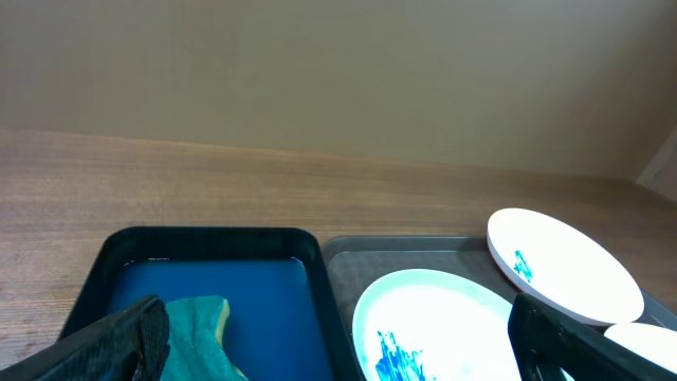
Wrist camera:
Input: What forward advance puts the fingertips level with the green sponge?
Output: 83 mm
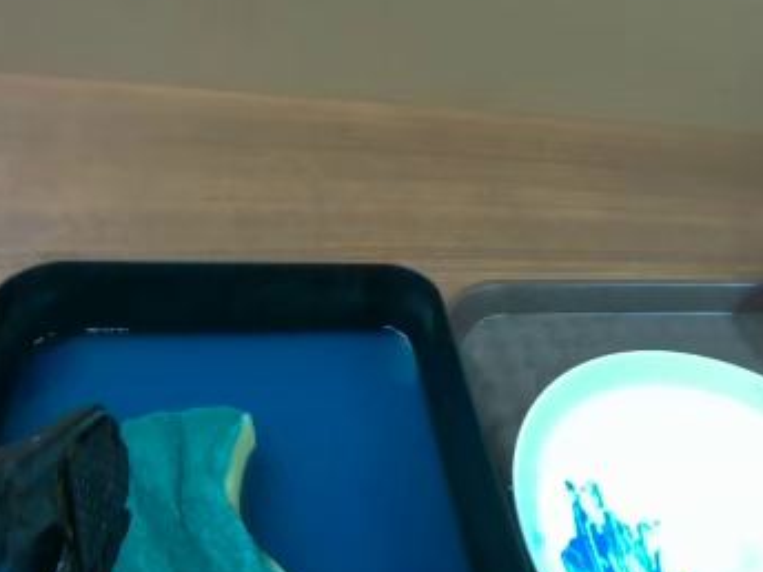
Input: What forward advance puts the fingertips level with the green sponge?
Output: 83 mm
